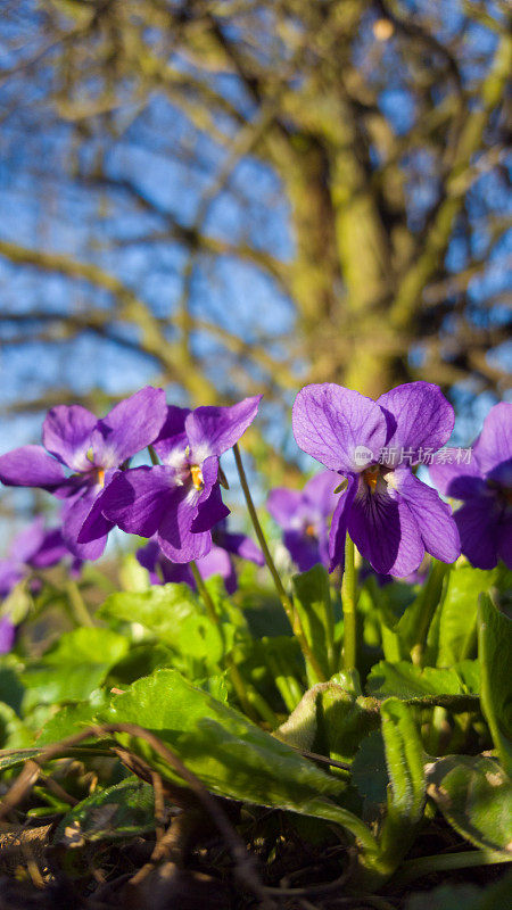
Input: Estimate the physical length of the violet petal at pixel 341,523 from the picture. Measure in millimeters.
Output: about 11 mm
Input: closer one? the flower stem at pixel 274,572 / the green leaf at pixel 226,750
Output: the green leaf
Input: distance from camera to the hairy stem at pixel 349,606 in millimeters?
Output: about 121 mm
